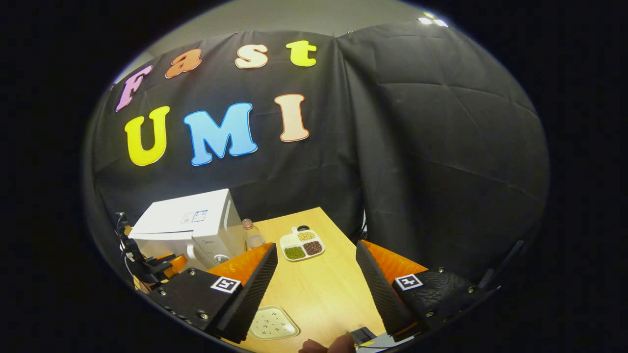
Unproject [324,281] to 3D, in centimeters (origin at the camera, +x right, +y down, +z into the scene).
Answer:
(2.9, 35.0, 38.9)

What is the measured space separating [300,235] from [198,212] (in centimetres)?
38.9

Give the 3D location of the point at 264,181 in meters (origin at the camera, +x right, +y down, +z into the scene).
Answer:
(-0.248, 0.005, 0.746)

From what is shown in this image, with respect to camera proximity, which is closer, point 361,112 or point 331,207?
point 361,112

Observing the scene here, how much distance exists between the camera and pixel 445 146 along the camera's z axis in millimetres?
477

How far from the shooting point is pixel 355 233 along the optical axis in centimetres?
108.7

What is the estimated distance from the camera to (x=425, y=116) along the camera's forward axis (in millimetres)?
503

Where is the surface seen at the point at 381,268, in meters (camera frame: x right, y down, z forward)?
(0.049, 0.073, 0.090)

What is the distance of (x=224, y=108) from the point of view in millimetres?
560

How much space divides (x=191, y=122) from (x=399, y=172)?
99.3cm

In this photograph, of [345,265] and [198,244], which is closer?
[198,244]

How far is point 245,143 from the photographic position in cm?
65.9

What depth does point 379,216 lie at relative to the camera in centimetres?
71.9

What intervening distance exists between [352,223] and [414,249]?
0.50 meters

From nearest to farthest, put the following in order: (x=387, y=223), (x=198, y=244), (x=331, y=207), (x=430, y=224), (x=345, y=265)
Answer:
(x=198, y=244), (x=345, y=265), (x=430, y=224), (x=387, y=223), (x=331, y=207)

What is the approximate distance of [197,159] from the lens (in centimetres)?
56.9

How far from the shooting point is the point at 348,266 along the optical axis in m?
0.44

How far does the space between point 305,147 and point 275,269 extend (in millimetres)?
650

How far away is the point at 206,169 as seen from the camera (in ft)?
1.97

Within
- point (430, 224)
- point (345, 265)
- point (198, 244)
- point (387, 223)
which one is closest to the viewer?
point (198, 244)

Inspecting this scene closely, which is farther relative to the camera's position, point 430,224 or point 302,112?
point 302,112

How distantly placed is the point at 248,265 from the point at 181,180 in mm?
739

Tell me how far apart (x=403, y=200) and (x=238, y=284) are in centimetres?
73.8
